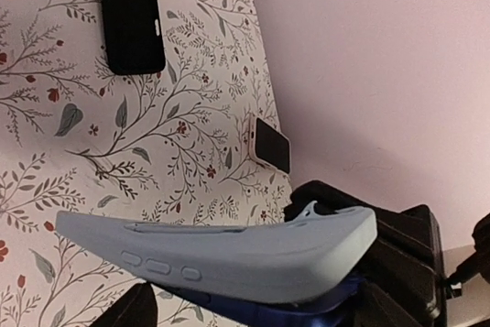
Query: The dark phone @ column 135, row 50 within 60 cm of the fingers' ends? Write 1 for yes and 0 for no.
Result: 1
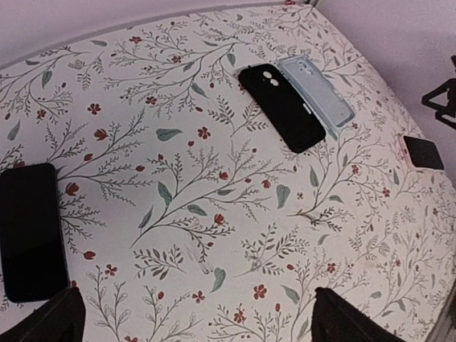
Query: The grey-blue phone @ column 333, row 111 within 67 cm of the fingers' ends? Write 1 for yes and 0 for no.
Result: 1
